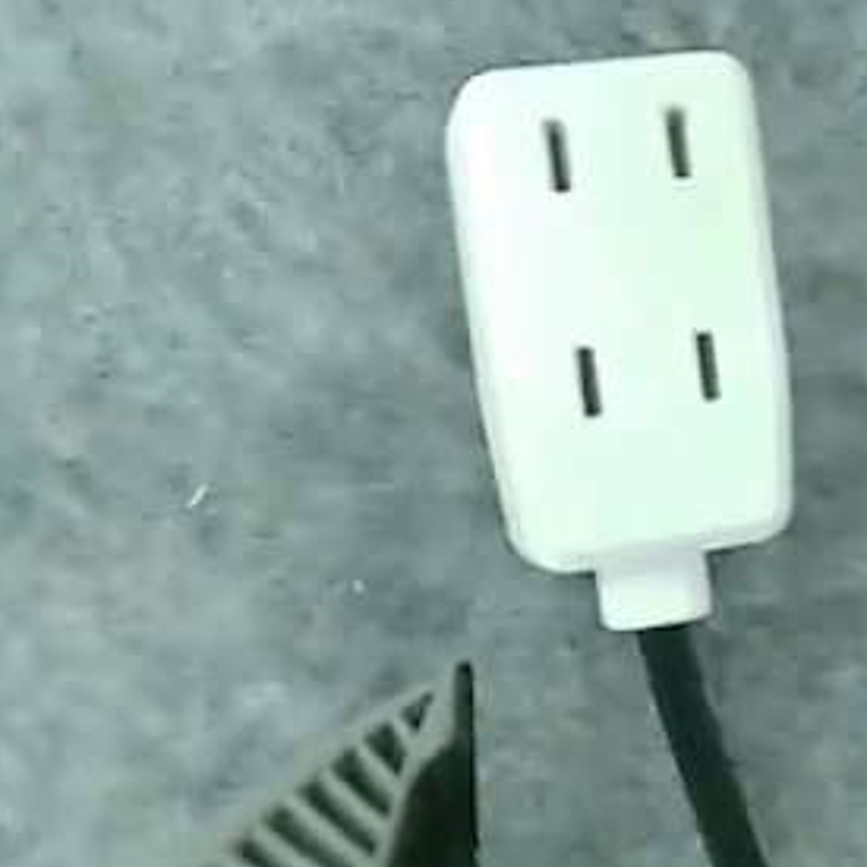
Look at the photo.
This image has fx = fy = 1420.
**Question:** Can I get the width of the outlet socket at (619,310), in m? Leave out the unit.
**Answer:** 0.031

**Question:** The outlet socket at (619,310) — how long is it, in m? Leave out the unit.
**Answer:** 0.057

